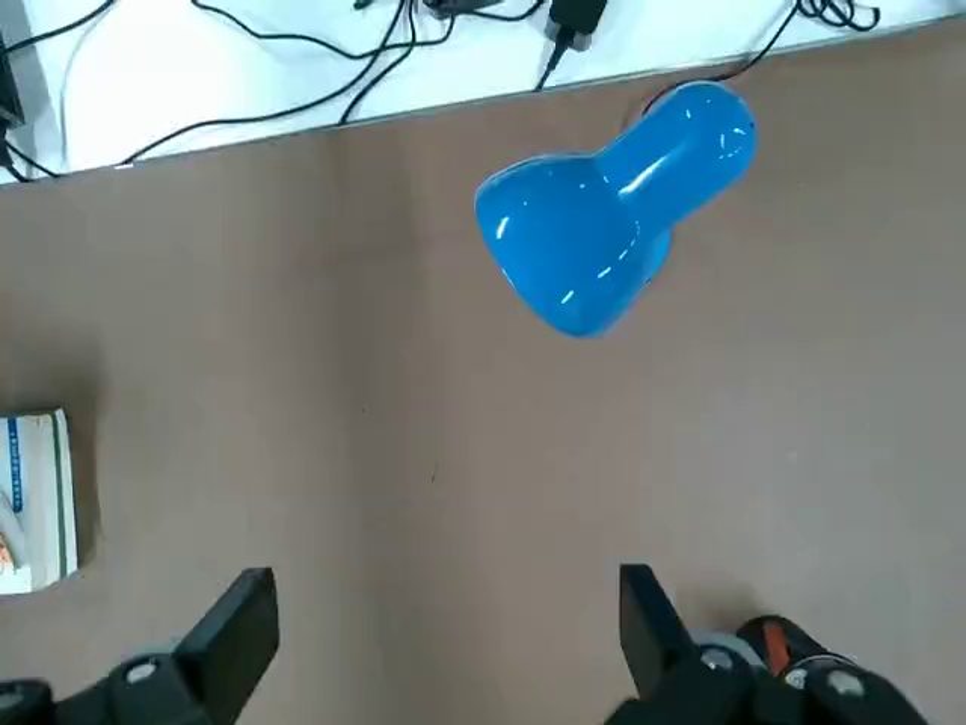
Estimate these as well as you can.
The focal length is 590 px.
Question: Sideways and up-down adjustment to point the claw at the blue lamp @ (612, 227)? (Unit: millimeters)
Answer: 71 right; 107 up

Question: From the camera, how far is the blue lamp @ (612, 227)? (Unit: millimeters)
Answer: 291

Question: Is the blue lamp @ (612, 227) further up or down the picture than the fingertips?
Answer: up

